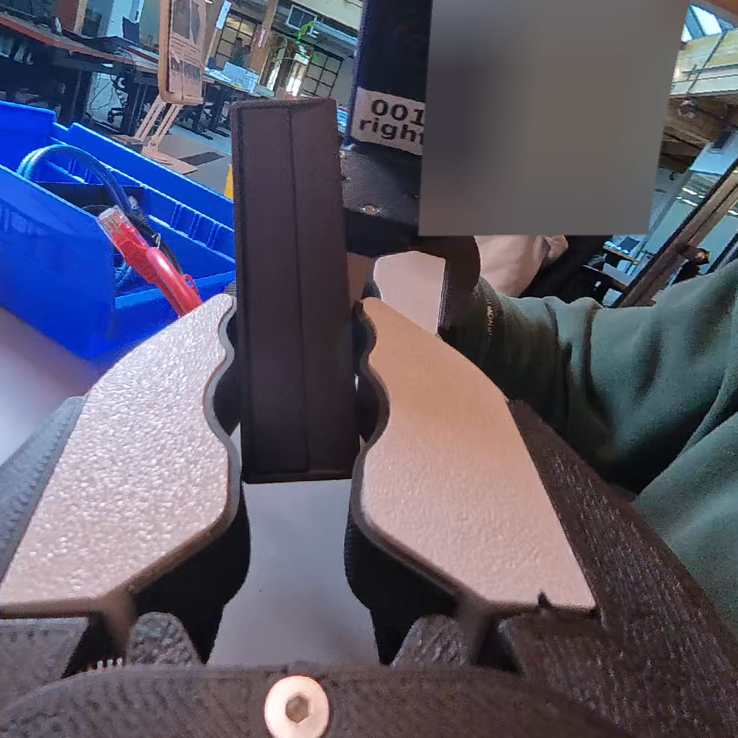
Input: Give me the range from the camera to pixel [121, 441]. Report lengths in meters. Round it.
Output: ~0.08m
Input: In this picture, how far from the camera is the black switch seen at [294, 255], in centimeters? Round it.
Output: ~11cm
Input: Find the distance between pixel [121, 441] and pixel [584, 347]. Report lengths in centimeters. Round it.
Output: ~43cm
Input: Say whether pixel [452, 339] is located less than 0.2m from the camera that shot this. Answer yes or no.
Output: No
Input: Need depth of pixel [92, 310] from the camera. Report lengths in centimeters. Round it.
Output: ~33cm
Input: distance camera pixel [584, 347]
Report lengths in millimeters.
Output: ~457mm
